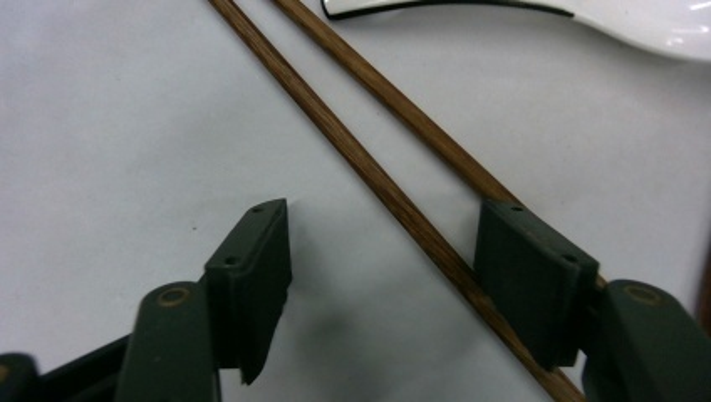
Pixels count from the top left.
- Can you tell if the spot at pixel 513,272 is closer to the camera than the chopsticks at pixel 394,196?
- Yes
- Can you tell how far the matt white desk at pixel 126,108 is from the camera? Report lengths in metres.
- Close to 0.106 metres.
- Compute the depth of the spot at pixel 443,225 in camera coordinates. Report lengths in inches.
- Maybe 4.2 inches.
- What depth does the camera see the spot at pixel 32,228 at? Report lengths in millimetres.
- 106 millimetres or so.
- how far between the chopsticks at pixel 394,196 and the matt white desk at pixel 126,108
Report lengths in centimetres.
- Estimated: 8.3 centimetres.
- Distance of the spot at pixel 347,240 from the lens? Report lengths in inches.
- About 4.2 inches.
